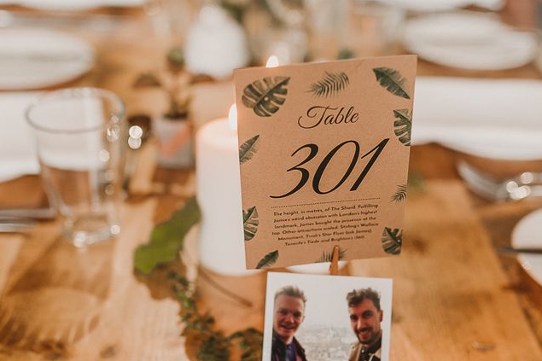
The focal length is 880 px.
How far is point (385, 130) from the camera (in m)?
0.558
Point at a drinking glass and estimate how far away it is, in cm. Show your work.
Pixel: (80, 160)
Endpoints: (72, 88), (92, 243)
Size in pixels = √((92 - 72)² + (243 - 88)²) = 156 px
Actual size ≈ 13.2 cm
Depth = focal length · actual size / size in pixels = 880 · 13.2 / 156 = 74.5 cm
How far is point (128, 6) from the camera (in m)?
1.207
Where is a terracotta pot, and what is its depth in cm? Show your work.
Pixel: (174, 142)
Endpoints: (166, 117), (181, 167)
Size in pixels = √((181 - 166)² + (167 - 117)²) = 52 px
Actual size ≈ 4.8 cm
Depth = focal length · actual size / size in pixels = 880 · 4.8 / 52 = 81.2 cm
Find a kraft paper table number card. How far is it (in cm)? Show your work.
Pixel: (323, 158)
Endpoints: (296, 264), (349, 61)
Size in pixels = √((349 - 296)² + (264 - 61)²) = 210 px
Actual size ≈ 13.3 cm
Depth = focal length · actual size / size in pixels = 880 · 13.3 / 210 = 55.7 cm
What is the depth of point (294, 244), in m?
0.580
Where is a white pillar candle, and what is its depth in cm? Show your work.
Pixel: (220, 200)
Endpoints: (215, 119), (224, 273)
Size in pixels = √((224 - 215)² + (273 - 119)²) = 154 px
Actual size ≈ 11.5 cm
Depth = focal length · actual size / size in pixels = 880 · 11.5 / 154 = 65.7 cm
